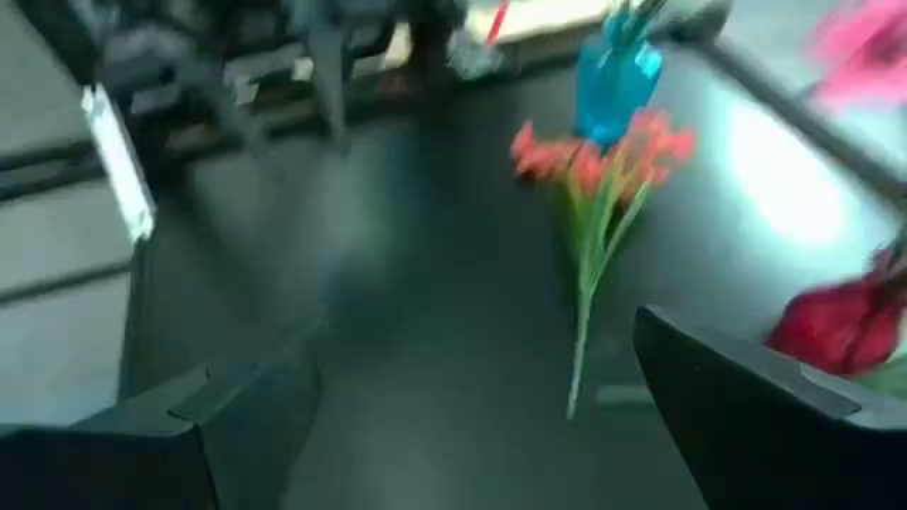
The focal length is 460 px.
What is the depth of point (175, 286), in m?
0.45
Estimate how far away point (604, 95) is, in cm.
48.3
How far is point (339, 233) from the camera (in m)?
0.48
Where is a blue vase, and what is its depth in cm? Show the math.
Location: (620, 77)
Endpoints: (576, 128), (640, 40)
Size in pixels = sqrt((640 - 576)**2 + (128 - 40)**2) = 109 px
True size ~ 11.9 cm
Depth = focal length * true size / size in pixels = 460 * 11.9 / 109 = 50.2 cm
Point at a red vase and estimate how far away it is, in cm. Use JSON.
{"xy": [836, 325], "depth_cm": 33.6}
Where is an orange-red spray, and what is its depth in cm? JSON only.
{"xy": [603, 191], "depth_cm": 44.9}
